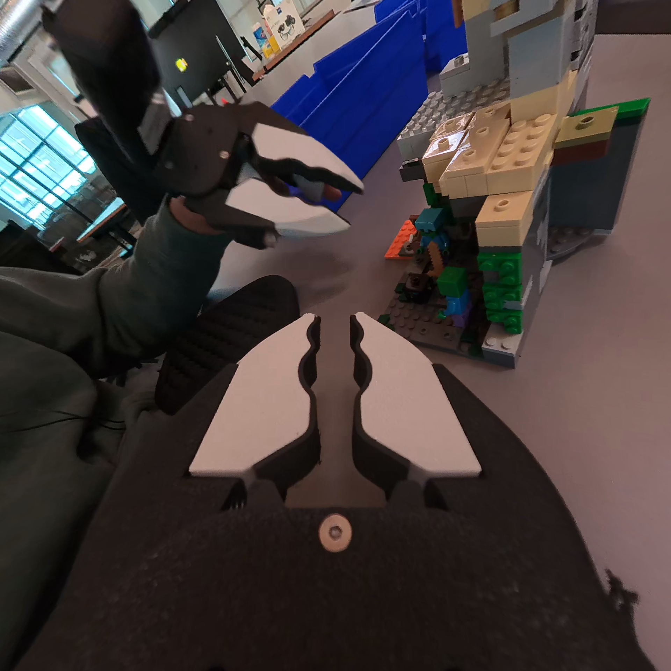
Compute the norm of the vector from pixel [522, 6] to the model near [501, 163]. Reply in plain English.
Answer: About 40 mm.
Is the distance from the camera to the green sleeve near [145, 276] smaller than the distance from the camera to the model near [501, 163]?
Answer: No.
Give me the depth of pixel [2, 113]. Reply in plain English.
Answer: The camera is 4436 mm from pixel [2, 113].
Which has the larger depth value, pixel [130, 405] or pixel [665, 345]? Reply in plain English.
Answer: It's pixel [130, 405].
depth of pixel [282, 118]
Reply in plain English.
Answer: 214 mm from the camera.
